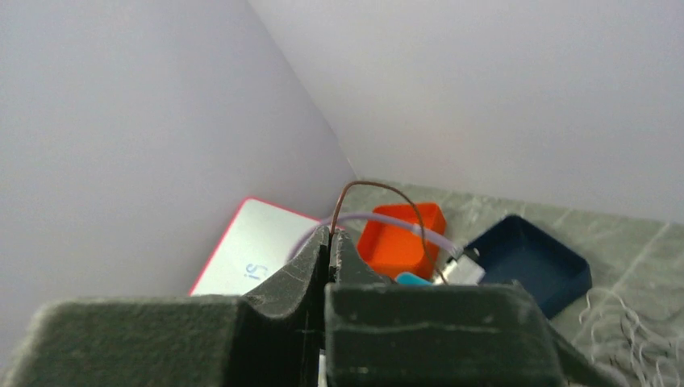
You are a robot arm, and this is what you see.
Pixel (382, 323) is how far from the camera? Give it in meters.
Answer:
0.032
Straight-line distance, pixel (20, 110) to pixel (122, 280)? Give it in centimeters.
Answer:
37.7
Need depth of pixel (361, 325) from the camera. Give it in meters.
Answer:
0.032
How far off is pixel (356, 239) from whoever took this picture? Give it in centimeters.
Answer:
96.7
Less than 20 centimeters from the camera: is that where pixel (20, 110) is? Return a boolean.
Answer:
False
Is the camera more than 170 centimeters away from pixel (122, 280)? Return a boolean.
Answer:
False
